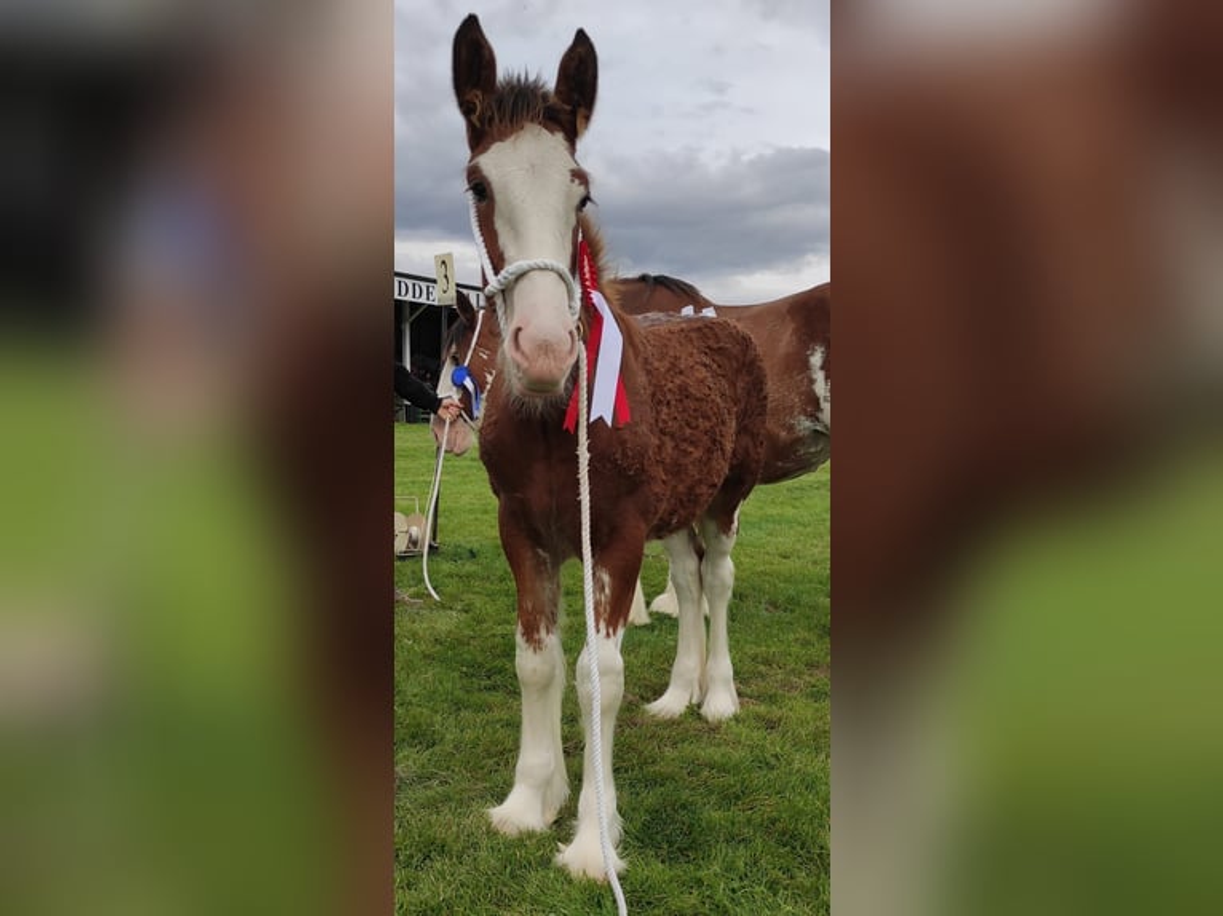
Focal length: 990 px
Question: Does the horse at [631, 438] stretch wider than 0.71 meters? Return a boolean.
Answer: False

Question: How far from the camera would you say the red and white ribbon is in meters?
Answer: Somewhere near 1.64 meters.

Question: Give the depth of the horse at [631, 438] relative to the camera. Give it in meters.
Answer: 1.72 meters, roughly.

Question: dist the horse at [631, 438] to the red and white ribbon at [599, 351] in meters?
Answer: My estimate is 0.17 meters.

